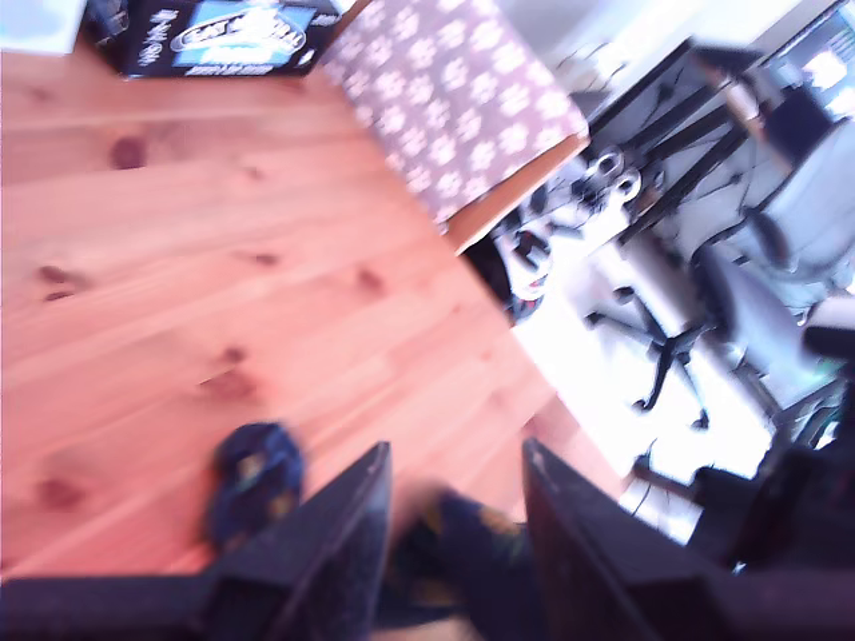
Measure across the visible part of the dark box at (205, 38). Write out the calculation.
Real size ~ 23.7 cm
Edge pixels: (94, 38), (330, 38)
Size in the image = 330 - 94 = 236 px
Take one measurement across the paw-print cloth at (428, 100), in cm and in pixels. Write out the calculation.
Real size ~ 20.2 cm
Edge pixels: (378, 134), (520, 39)
Size in the image = sqrt((520 - 378)**2 + (134 - 39)**2) = 171 px
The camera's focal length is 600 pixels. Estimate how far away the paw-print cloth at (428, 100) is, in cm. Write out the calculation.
Distance = focal length * real size / size in the image = 600 * 20.2 / 171 = 70.9 cm
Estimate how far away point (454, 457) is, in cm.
54.6
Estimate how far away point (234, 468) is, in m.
0.397
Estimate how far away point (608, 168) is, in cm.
208.0
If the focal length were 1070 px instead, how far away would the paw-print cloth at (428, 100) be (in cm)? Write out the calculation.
Distance = focal length * real size / size in the image = 1070 * 20.2 / 171 = 126.4 cm
